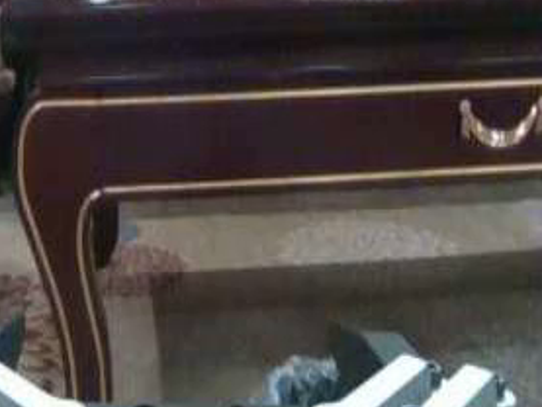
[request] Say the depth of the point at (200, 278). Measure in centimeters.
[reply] Roughly 147.3 cm.
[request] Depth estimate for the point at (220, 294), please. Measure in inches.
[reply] Roughly 55.6 in.
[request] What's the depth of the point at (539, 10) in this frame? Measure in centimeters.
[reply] Roughly 89.6 cm.
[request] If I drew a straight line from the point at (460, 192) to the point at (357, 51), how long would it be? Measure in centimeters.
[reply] Roughly 129.8 cm.
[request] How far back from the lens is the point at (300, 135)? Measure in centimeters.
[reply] Roughly 86.7 cm.
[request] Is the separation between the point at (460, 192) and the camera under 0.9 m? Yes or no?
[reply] No.
